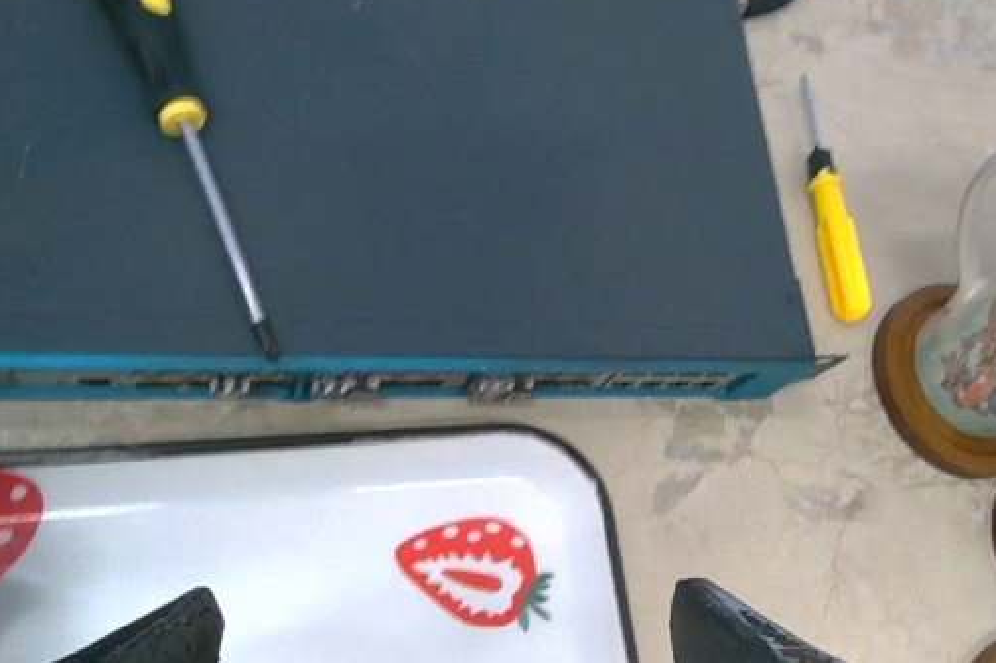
Query: Tap the small yellow screwdriver at (835, 227) on its side farthest from the black-and-yellow screwdriver at (154, 50). Does it scoot left or right as the camera sees it?
Result: left
Query: If the small yellow screwdriver at (835, 227) and the black-and-yellow screwdriver at (154, 50) swapped places, which one would move leftward in the picture, the black-and-yellow screwdriver at (154, 50) or the small yellow screwdriver at (835, 227)?
Result: the small yellow screwdriver
